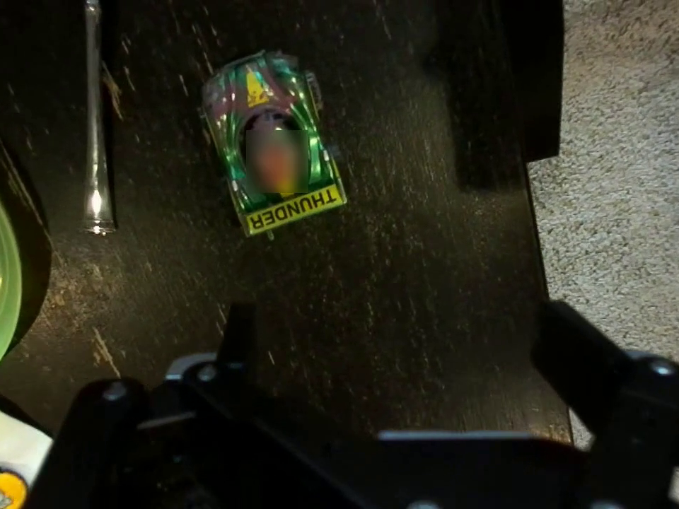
**At what distance from the camera does the dark table at pixel (410, 243) appear in mm?**
306

**Looking at this photo, what's the depth of the toy car at pixel (272, 144) in mm?**
232

**Depth of the metal handle at pixel (95, 142) from the viewer in mm?**
259

**What is the distance between the camera and the surface at (501, 104) in mm?**
291

**The surface at (600, 197) is how far from the camera in mm?**
747

**Find out if the surface at (426, 425) is farther than 500 mm from the camera
Return a boolean.**
false

**what is distance of the surface at (193, 305) to the camera
Give it in mm.**
296

